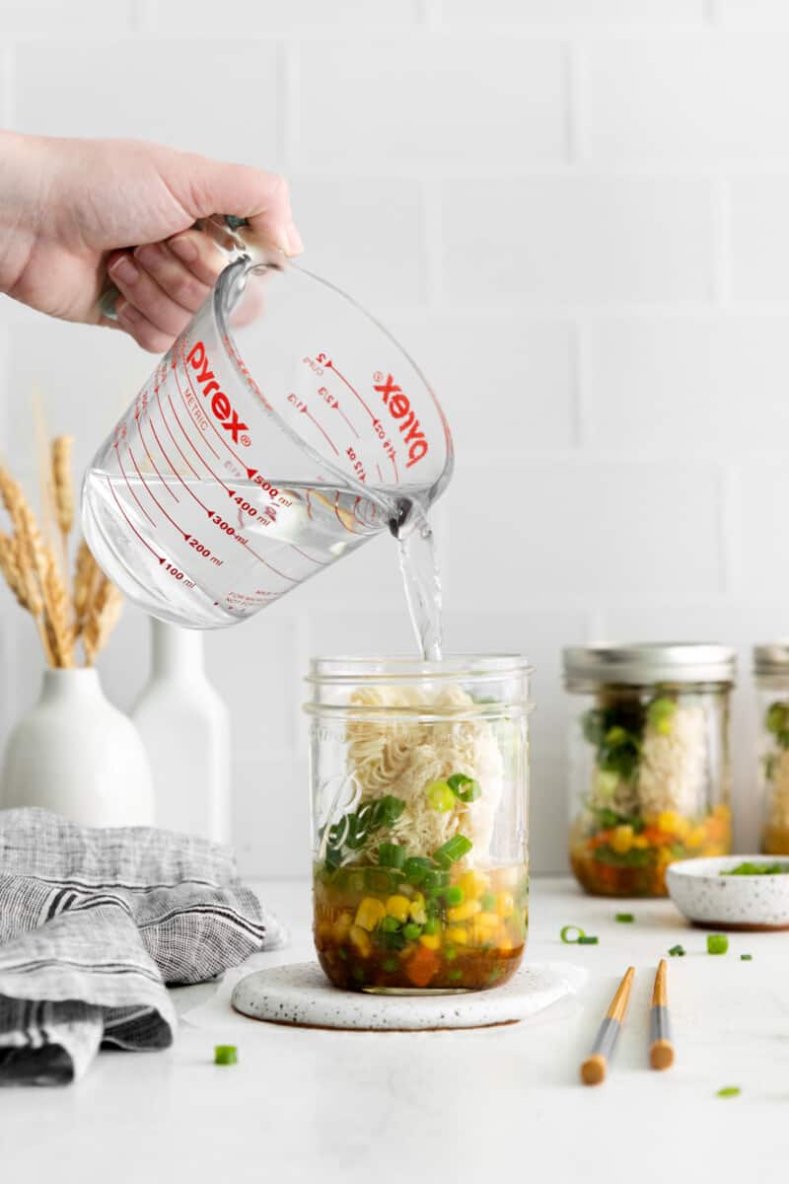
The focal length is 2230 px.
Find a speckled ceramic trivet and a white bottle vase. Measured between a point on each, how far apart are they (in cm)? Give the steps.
Speckled ceramic trivet: at (398, 1012), depth ≈ 82.3 cm
White bottle vase: at (185, 735), depth ≈ 118.0 cm
Offset across the image ≈ 13.7 cm
Depth offset = 118.0 - 82.3 = 35.7 cm
Distance = sqrt(offset across the image^2 + depth offset^2) = sqrt(13.7^2 + 35.7^2) = 38.2 cm
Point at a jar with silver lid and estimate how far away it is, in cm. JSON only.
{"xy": [646, 762], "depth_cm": 113.1}
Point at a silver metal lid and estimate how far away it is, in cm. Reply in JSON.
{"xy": [650, 663], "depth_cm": 113.7}
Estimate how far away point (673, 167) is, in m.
1.25
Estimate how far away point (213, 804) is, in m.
1.18
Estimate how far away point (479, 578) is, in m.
1.24
